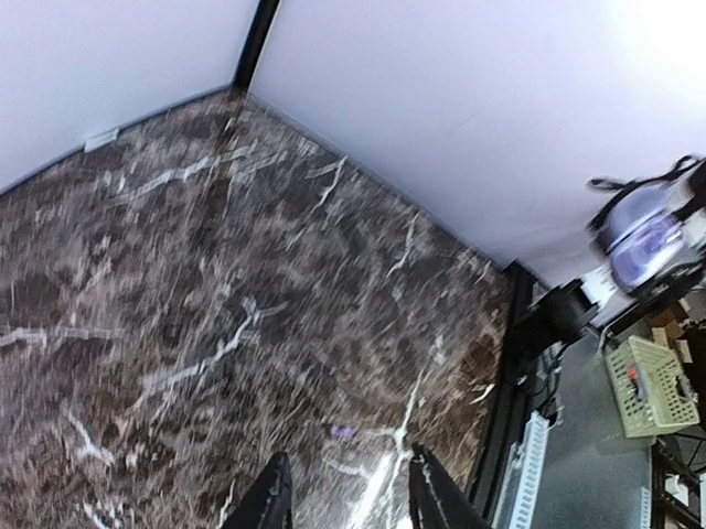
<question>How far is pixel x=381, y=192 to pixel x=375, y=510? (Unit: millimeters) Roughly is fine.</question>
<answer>roughly 530 millimeters</answer>
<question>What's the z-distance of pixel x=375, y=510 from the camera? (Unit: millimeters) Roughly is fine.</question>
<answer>roughly 341 millimeters</answer>
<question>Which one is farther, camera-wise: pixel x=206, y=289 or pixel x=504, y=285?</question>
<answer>pixel x=504, y=285</answer>
